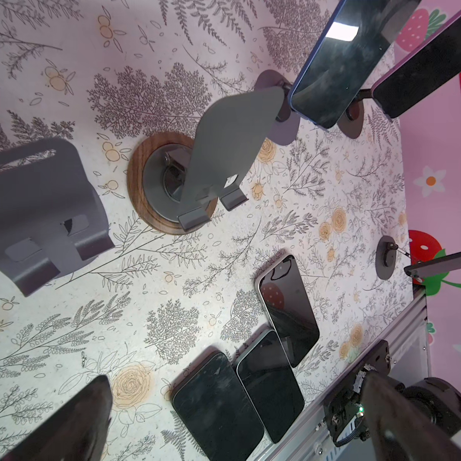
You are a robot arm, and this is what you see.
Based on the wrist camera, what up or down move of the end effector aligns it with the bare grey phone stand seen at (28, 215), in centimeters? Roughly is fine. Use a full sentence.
Aligning the fingers with the bare grey phone stand seen at (28, 215), as seen in the wrist camera, takes a vertical move of 4cm up.

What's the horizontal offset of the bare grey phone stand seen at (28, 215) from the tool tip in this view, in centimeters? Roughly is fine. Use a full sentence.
The horizontal offset in the image from the tool tip to the bare grey phone stand seen at (28, 215) is 10cm left.

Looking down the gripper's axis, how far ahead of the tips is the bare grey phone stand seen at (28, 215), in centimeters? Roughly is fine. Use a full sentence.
The bare grey phone stand seen at (28, 215) lies ahead of the gripper tips, along the gripper axis, by 6cm.

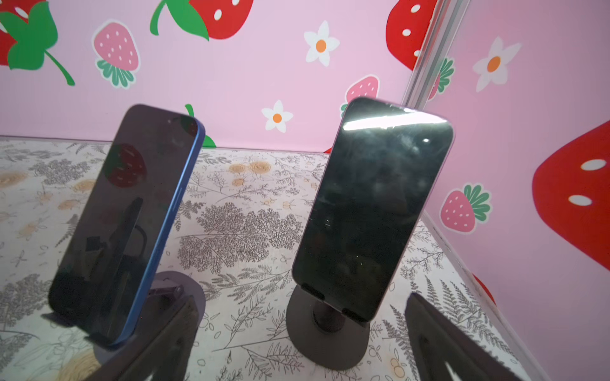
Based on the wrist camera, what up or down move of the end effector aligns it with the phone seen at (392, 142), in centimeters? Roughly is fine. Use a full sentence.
Aligning the fingers with the phone seen at (392, 142), as seen in the wrist camera, takes a vertical move of 5cm up.

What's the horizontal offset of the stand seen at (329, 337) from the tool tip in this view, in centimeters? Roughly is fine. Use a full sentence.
The horizontal offset in the image from the tool tip to the stand seen at (329, 337) is 3cm right.

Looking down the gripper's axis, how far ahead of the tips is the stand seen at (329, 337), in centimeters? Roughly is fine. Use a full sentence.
The stand seen at (329, 337) lies ahead of the gripper tips, along the gripper axis, by 6cm.

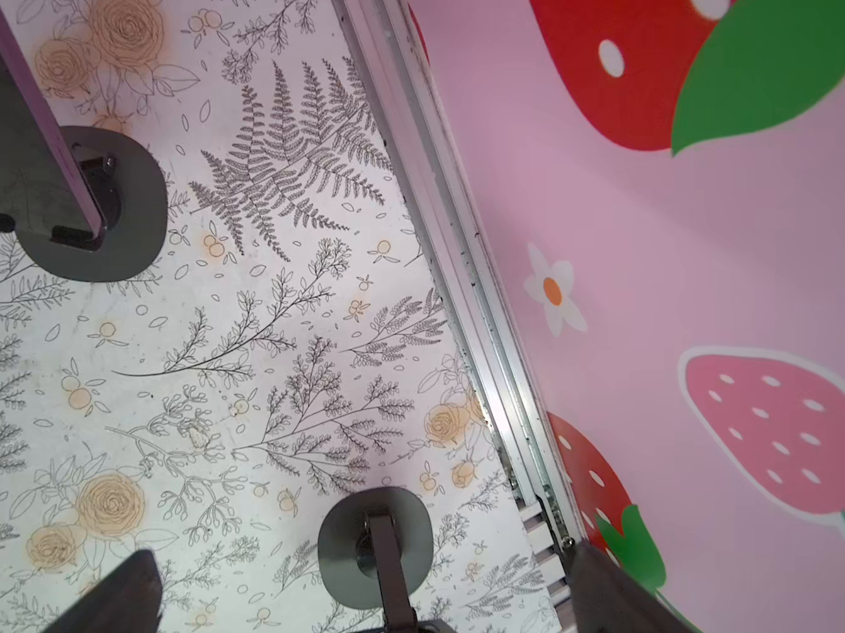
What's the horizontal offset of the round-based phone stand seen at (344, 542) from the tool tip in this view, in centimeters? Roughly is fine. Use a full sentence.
The horizontal offset in the image from the tool tip to the round-based phone stand seen at (344, 542) is 1cm left.

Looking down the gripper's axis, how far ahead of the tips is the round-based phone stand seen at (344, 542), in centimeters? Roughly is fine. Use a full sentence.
The round-based phone stand seen at (344, 542) lies ahead of the gripper tips, along the gripper axis, by 14cm.

